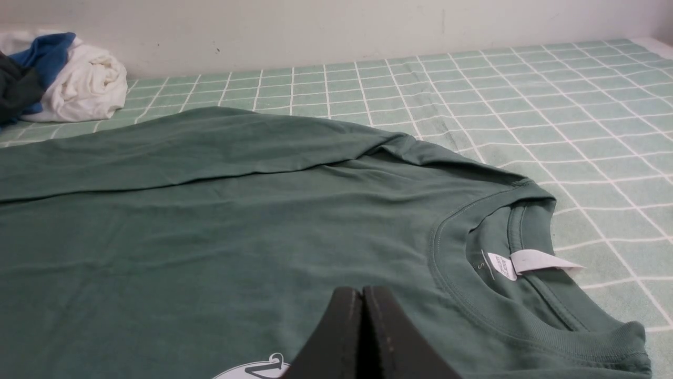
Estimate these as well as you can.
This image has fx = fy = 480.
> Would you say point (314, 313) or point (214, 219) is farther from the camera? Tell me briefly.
Farther: point (214, 219)
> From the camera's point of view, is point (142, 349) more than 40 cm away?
no
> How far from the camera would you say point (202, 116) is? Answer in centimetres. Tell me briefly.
59.8 cm or so.
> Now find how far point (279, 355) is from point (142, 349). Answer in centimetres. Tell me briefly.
They're about 9.1 cm apart.
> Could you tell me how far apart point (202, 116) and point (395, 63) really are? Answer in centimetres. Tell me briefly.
About 30.6 cm, straight-line.
